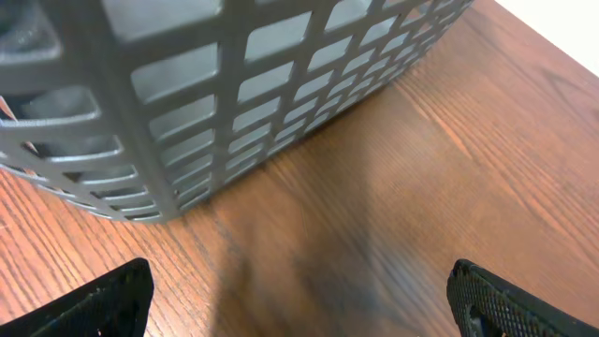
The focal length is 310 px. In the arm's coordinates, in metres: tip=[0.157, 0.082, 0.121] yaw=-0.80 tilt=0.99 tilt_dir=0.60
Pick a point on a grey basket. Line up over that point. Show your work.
Grey basket: at (127, 154)
Where the gripper would land: (251, 310)
Error right in the picture ≈ -0.059 m
Error up in the picture ≈ 0.035 m
Picture right, in the arm's axes = (cos(yaw), sin(yaw)) = (cos(-0.80), sin(-0.80)) = (0.697, -0.717)
Picture up, in the arm's axes = (-sin(yaw), cos(yaw)) = (0.717, 0.697)
Move = error right * picture right + error up * picture up = -0.059 * (0.697, -0.717) + 0.035 * (0.717, 0.697) = (-0.016, 0.067) m
Goal = tip + move = (0.157, 0.082) + (-0.016, 0.067) = (0.141, 0.149) m
Length of the move = sqrt((-0.016)^2 + 0.067^2) = 0.069 m
Lined up to begin with (within 0.02 m)? 0.069 >= 0.02, so no
